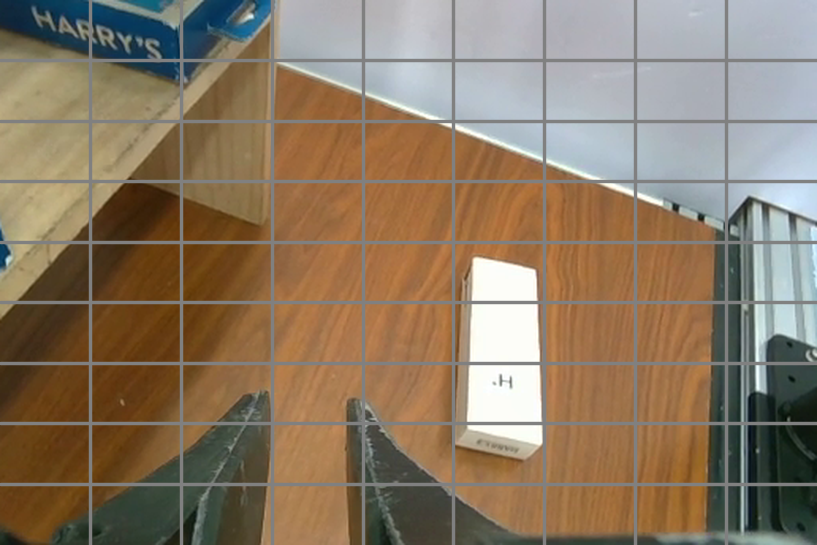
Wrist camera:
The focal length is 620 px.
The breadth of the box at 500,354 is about 62 millimetres.
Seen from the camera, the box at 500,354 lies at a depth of 481 millimetres.
